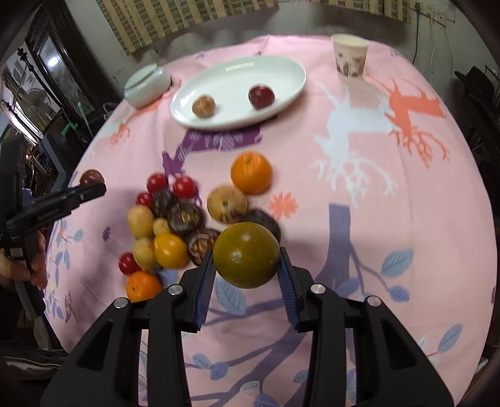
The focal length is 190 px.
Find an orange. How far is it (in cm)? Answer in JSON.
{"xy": [250, 170], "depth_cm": 19.7}
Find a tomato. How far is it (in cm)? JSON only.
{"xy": [184, 187], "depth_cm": 22.8}
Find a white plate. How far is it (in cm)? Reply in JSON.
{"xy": [228, 82], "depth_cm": 34.6}
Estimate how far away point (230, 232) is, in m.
0.108
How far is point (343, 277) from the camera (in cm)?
15.9
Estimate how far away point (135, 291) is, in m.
0.169
